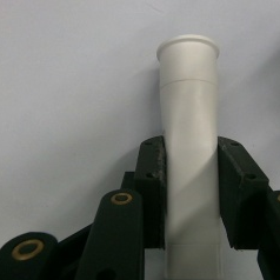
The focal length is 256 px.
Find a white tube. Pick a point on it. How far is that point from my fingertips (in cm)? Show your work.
Where the fingertips would meet: pixel (190, 155), depth ≈ 11.2 cm
White tube: pixel (187, 146), depth ≈ 8.5 cm
Forward = object depth − fingertip depth = 8.5 − 11.2 = -2.7 cm
Right of the fingertips ≈ -0.3 cm
Down from the fingertips ≈ -0.5 cm
Straight-line distance = √(forward² + right² + down²) = √((-2.7)² + (-0.3)² + (-0.5)²) = 2.8 cm
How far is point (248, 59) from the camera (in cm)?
12.5
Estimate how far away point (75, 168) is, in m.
0.11
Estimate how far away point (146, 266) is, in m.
0.09
